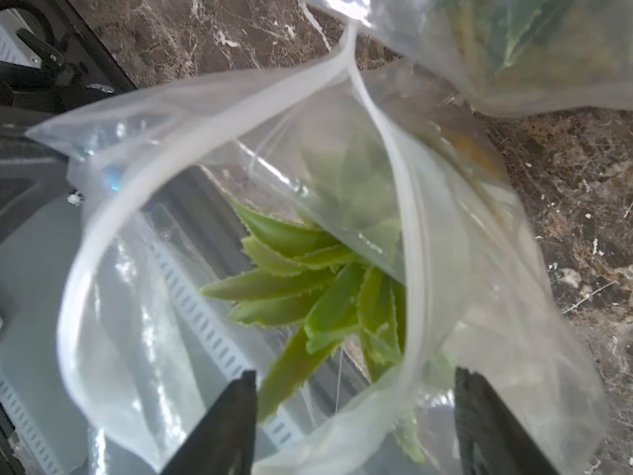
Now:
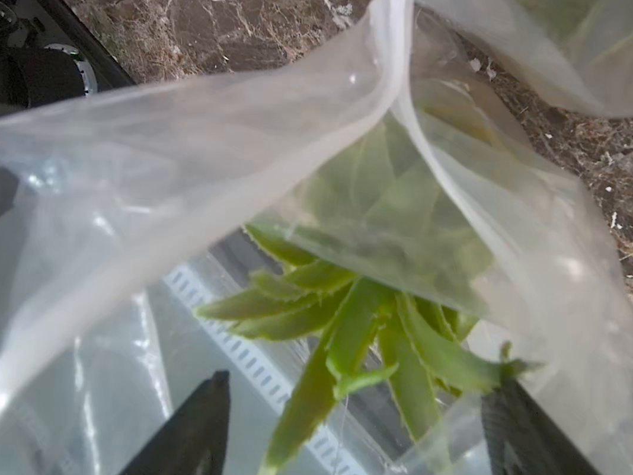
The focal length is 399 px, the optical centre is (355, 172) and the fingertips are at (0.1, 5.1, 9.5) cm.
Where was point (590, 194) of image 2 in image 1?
[570, 221]
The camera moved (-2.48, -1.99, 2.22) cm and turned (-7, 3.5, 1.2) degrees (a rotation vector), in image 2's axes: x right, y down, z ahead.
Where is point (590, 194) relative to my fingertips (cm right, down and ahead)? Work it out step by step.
Match in image 1: (570, 221)
Lens distortion: small
Without the rotation = (570, 221) rotated by (7, -3.5, -1.2) degrees = (539, 167)
Disparity in x = 539 - 590 = -51 px
Pixels from centre = 539 - 355 = 184 px
Depth = (focal length * move right - pixels from centre * move ahead) / disparity = (399 * (-2.48) - 184 * 2.22) / (-51) = (-989.52 - 408.48) / (-51) = -1398 / (-51) = 27.4 cm
Right of the camera = (x - centre x) * depth / focal length = (590 - 355) * 27.4 / 399 = 16.1 cm
Down from the camera = (y - centre y) * depth / focal length = (194 - 172) * 27.4 / 399 = 1.5 cm
Offset = (right, down, depth) - fingertips = (16.1, 1.5, 27.4) - (0.1, 5.1, 9.5) = (16.0, -3.6, 17.9) cm
Would closing now pinch that exact spot? no
